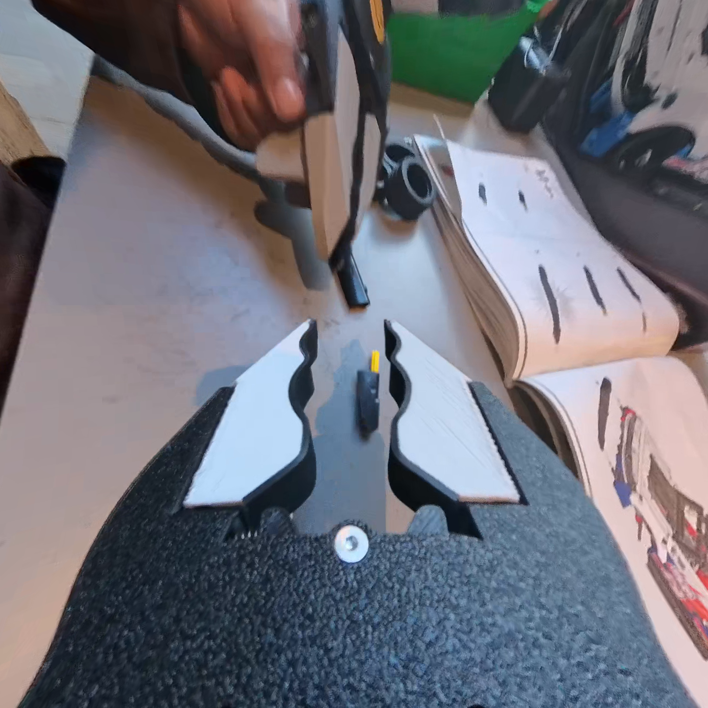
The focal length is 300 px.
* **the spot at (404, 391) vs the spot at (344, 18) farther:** the spot at (344, 18)
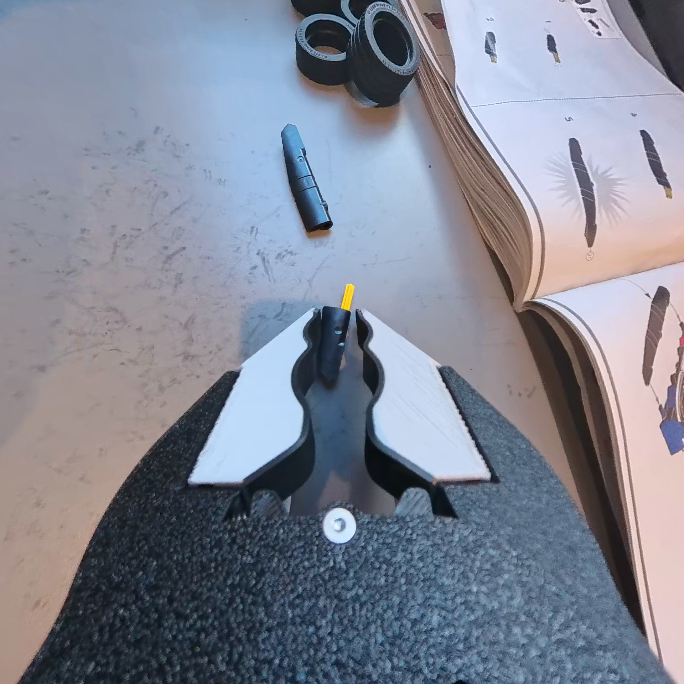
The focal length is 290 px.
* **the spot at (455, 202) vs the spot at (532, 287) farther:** the spot at (455, 202)
